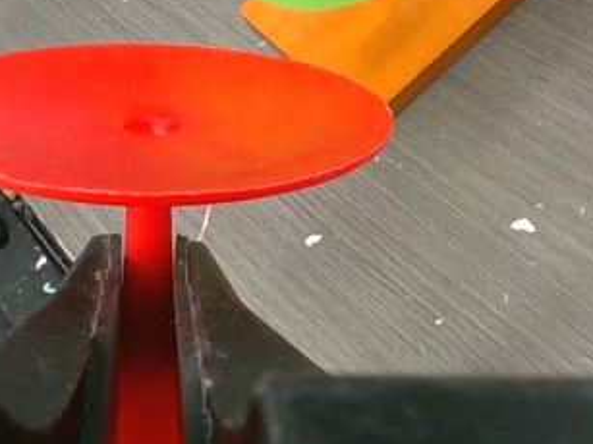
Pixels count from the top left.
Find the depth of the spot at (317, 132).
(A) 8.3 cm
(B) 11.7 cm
B
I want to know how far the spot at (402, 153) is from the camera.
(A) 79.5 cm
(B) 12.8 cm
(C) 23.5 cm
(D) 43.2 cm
D
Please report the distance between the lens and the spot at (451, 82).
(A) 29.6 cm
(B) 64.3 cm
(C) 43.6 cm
C
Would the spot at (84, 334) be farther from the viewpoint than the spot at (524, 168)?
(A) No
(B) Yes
A
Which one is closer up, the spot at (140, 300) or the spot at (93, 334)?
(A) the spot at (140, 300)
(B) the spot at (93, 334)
B
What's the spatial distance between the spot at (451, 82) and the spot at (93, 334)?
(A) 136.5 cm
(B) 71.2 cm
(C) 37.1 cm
C
